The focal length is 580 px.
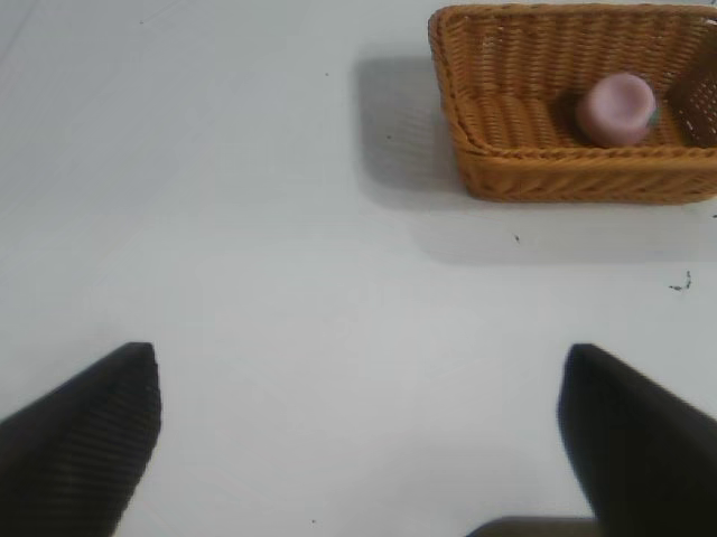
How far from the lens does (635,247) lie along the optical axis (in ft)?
1.389

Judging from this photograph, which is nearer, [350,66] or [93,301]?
[93,301]

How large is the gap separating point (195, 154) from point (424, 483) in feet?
0.949

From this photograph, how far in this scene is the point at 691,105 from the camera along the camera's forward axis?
0.492m

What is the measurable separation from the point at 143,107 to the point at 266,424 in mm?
286

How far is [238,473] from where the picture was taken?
1.031ft

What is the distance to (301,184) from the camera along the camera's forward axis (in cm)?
43.7

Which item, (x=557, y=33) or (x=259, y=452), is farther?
(x=557, y=33)

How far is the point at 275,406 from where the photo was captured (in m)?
0.337

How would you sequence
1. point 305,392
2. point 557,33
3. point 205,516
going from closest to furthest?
point 205,516
point 305,392
point 557,33

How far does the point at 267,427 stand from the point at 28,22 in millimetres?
440

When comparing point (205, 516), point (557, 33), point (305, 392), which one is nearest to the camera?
point (205, 516)

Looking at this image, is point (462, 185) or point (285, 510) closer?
point (285, 510)

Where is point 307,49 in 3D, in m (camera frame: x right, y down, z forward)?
(-0.053, -0.186, 0.529)

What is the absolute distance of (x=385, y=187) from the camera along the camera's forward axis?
44.2 cm

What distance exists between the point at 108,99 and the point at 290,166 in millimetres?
166

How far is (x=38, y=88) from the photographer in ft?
1.565

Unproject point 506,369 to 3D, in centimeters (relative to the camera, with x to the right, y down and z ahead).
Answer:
(8.8, 7.2, 36.1)

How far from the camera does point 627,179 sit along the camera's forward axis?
401 mm

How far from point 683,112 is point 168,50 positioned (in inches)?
17.70

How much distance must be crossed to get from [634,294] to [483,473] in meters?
0.171

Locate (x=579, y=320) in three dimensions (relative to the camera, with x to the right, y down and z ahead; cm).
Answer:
(14.2, 4.4, 38.6)

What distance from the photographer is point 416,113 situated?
0.493 m
